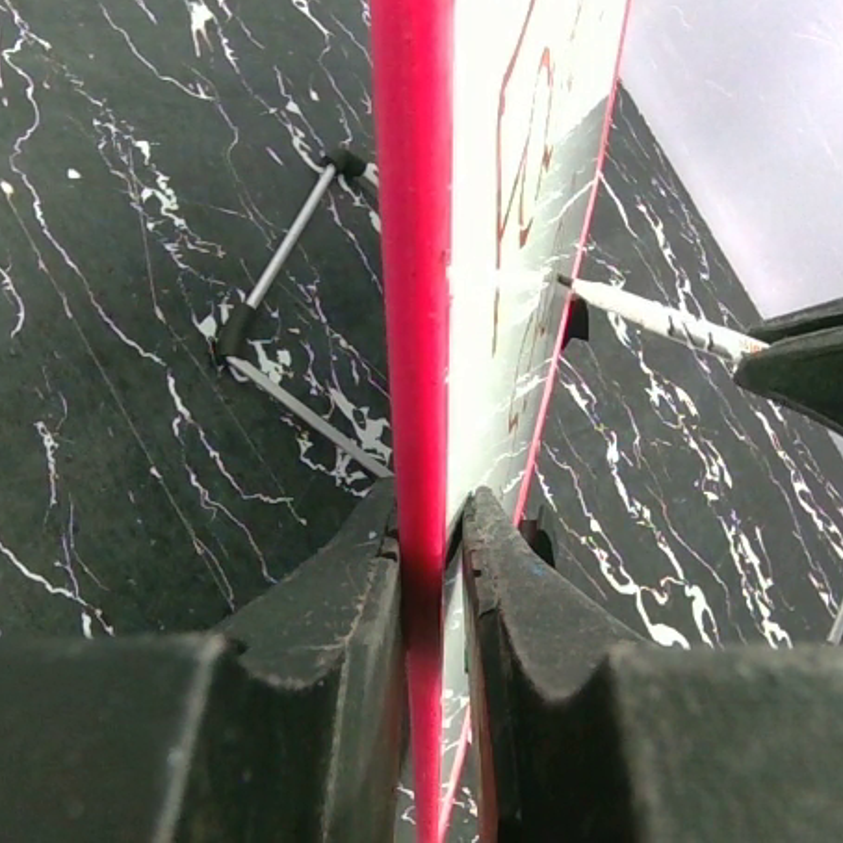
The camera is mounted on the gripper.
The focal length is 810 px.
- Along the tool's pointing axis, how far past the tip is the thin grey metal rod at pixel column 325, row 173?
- 24.8 cm
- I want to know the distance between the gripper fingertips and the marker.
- 15.8 cm
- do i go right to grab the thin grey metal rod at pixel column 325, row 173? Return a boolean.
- False
